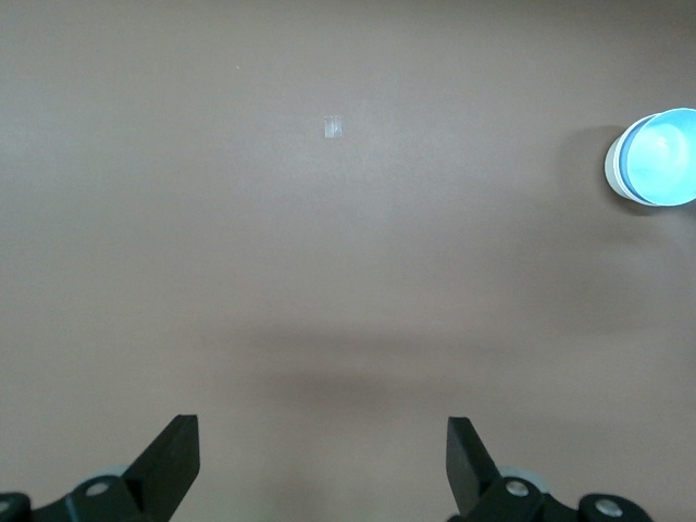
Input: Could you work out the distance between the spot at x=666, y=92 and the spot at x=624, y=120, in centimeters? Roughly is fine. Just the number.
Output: 6
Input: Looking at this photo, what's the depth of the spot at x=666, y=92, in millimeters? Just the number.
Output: 573
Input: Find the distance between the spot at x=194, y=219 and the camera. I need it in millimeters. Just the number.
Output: 620
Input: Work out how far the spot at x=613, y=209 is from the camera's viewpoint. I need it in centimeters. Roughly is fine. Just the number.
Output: 59
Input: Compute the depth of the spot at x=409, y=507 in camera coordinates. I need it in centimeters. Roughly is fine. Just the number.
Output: 65
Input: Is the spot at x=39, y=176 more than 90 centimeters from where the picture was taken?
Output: no
